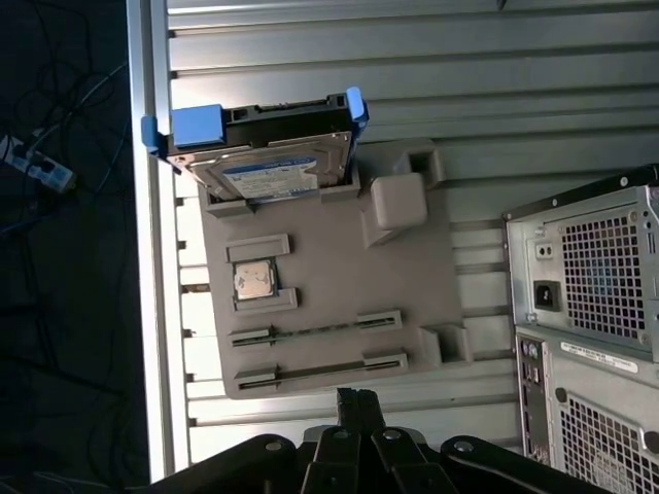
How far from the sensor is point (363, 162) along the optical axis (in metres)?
0.366

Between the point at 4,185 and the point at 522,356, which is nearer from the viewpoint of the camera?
the point at 522,356

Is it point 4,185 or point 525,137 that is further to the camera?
point 4,185

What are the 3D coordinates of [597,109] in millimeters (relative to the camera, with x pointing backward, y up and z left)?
(-379, 135, -253)

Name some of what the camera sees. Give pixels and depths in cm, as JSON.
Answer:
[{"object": "processor chip", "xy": [253, 279], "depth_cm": 35.1}, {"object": "grey fixture plate", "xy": [331, 279], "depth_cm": 36.1}, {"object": "disk", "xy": [262, 154], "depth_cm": 23.1}]

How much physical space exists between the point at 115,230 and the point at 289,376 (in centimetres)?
101.3

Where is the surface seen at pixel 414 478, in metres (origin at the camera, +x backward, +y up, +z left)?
(-0.087, -0.048, -0.018)

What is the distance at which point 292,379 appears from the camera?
0.344 m

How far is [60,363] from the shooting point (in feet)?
3.754

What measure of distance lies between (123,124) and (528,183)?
3.855 ft

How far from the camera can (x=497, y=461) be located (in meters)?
0.099

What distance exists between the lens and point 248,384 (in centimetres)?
33.7

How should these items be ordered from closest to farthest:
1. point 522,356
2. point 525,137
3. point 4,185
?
point 522,356
point 525,137
point 4,185

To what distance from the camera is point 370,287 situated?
362 mm

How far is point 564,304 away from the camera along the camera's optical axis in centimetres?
30.6

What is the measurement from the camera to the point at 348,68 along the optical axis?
37.8cm

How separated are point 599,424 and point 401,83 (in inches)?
12.25

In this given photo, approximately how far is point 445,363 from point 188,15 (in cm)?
38.7
